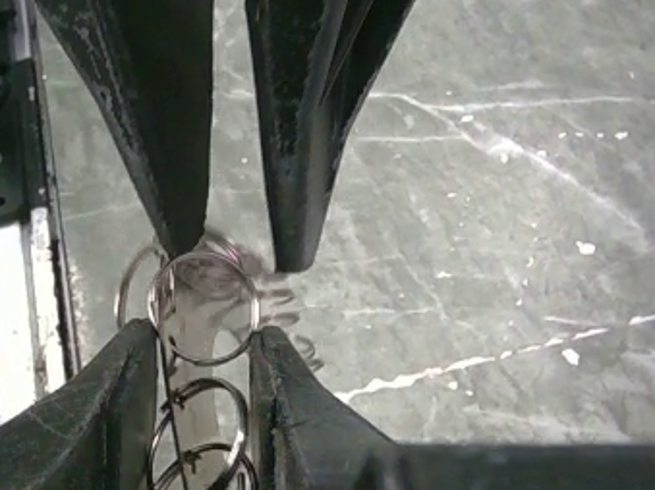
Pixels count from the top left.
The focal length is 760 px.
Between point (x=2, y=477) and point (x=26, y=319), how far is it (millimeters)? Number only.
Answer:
383
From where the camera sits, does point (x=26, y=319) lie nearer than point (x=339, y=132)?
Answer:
No
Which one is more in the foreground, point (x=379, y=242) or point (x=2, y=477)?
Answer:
point (x=2, y=477)
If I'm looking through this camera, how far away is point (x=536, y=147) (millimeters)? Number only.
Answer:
440
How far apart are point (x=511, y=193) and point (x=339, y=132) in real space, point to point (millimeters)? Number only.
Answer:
301
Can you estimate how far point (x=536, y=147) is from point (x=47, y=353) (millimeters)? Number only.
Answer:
299
